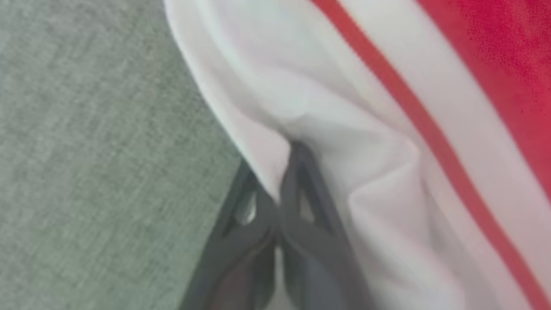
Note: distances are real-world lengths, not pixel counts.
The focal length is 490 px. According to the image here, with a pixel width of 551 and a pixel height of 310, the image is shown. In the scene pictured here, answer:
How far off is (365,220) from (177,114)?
0.142 ft

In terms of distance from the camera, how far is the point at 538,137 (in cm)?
9.0

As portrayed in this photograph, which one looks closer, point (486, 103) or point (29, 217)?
point (486, 103)

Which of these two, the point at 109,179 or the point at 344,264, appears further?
the point at 109,179

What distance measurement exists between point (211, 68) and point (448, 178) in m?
0.050

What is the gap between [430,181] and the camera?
0.093 m

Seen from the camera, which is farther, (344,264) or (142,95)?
(142,95)

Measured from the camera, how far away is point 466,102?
8.9cm

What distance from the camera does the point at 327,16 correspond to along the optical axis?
0.287ft

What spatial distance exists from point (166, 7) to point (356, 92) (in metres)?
0.039

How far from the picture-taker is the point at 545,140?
9.0cm

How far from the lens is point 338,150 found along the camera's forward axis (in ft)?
0.302

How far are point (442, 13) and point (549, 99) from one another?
26mm

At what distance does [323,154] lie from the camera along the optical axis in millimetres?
93

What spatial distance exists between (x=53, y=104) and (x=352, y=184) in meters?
0.064

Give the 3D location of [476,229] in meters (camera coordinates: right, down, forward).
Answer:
(0.039, 0.014, 0.093)

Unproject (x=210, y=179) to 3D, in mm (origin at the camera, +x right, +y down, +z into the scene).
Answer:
(-13, 5, 104)

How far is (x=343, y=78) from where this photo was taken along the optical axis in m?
0.090

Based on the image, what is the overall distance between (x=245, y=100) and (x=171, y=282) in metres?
0.046

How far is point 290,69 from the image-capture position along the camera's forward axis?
0.090 m

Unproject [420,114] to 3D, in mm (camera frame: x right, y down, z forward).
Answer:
(27, -8, 90)
